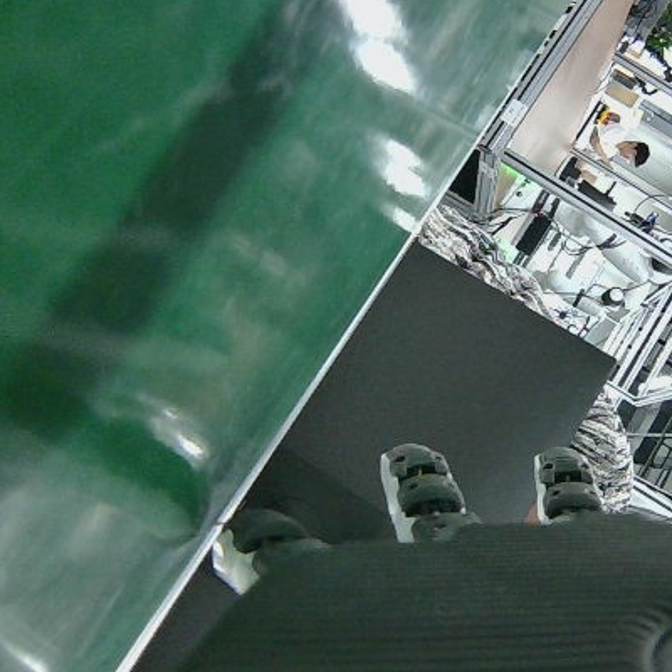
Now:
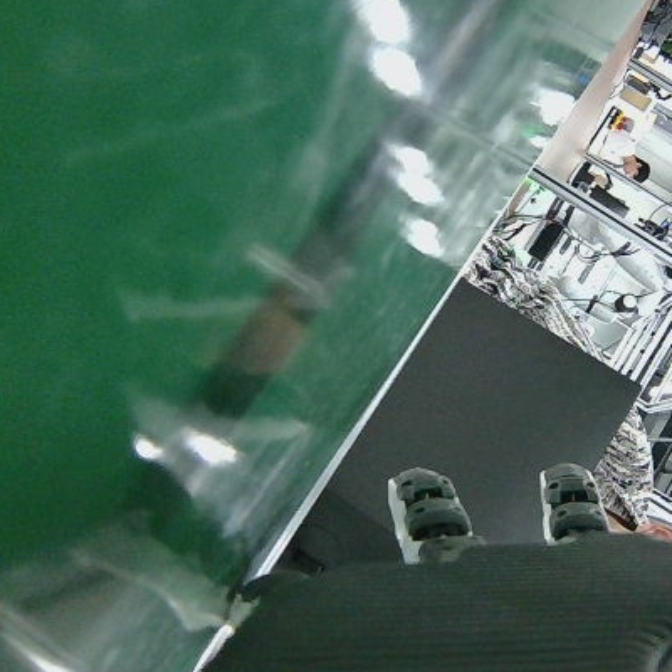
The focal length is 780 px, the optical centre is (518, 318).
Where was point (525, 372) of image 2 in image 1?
[501, 347]
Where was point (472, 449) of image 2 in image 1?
[449, 423]
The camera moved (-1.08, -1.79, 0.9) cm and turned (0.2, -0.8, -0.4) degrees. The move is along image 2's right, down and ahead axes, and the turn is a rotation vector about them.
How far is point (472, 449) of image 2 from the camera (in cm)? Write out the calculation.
Same point in image 1: (449, 423)
Lens distortion: small
With the camera's turn undone = (449, 423) rotated by (-0.2, 0.8, 0.4) degrees = (459, 425)
Disparity in y = 425 − 449 = -24 px
Pixels from centre = 425 − 318 = 107 px
Depth = (focal length × move down − pixels from centre × move ahead) ÷ disparity = (780 × (-1.79) − 107 × 0.9) ÷ (-24) = (-1396.2 − 96.3) ÷ (-24) = -1492.5 ÷ (-24) = 62.2 cm
